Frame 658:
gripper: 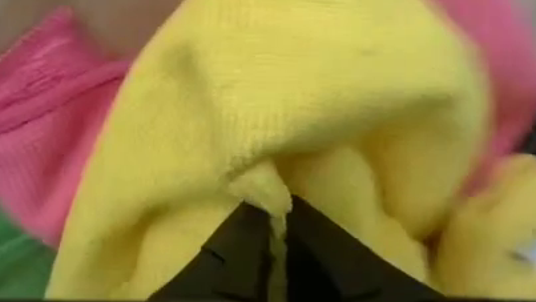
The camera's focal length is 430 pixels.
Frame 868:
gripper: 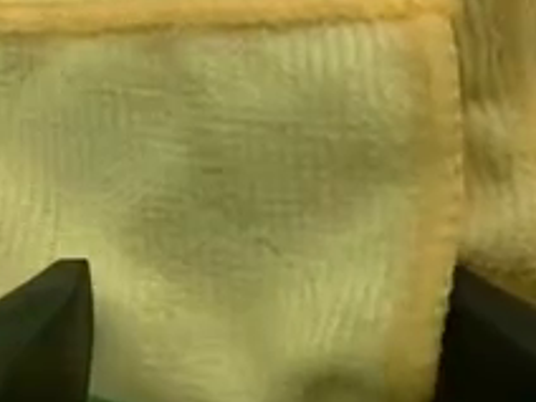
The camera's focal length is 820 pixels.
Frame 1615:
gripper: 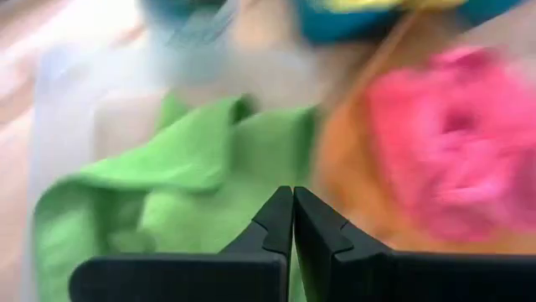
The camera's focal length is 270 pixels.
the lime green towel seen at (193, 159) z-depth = 15.9 centimetres
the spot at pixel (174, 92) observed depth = 24.8 centimetres
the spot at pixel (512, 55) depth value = 34.4 centimetres
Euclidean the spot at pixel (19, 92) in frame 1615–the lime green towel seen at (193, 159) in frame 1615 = 18.4 centimetres
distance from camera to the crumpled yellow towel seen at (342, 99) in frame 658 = 10.3 centimetres
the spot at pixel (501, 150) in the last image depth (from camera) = 22.2 centimetres
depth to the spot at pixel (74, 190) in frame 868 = 11.3 centimetres
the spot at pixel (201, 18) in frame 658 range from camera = 10.4 centimetres
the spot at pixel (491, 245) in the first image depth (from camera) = 15.2 centimetres
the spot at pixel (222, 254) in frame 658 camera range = 7.2 centimetres
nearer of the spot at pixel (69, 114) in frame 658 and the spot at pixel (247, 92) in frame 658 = the spot at pixel (247, 92) in frame 658
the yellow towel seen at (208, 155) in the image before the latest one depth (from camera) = 10.4 centimetres
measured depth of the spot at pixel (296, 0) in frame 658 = 10.8 centimetres
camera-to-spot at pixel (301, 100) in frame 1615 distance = 27.3 centimetres
